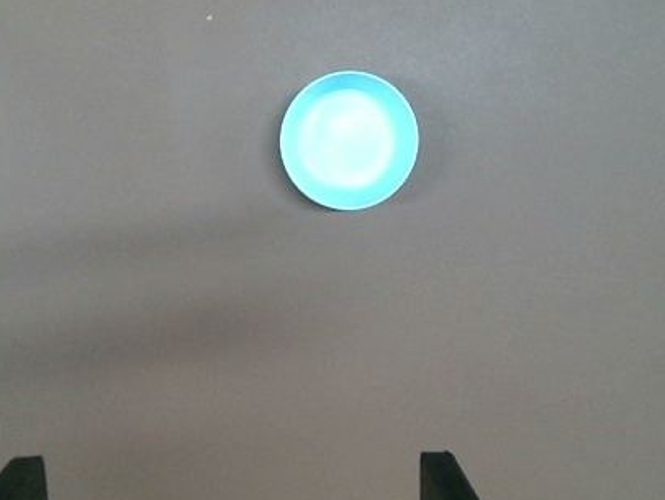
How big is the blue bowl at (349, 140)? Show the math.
Physical size ≈ 12.6 cm
Opposite edges: (279, 141), (418, 141)
Apparent size = 418 - 279 = 139 px
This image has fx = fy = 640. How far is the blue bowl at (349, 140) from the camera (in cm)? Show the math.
Depth = focal length × physical size / apparent size = 640 × 12.6 / 139 = 58.0 cm
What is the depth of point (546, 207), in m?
0.60
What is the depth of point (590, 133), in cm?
58.5
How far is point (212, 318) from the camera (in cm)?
63.0
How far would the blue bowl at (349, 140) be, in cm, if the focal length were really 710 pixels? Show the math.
Depth = focal length × physical size / apparent size = 710 × 12.6 / 139 = 64.4 cm
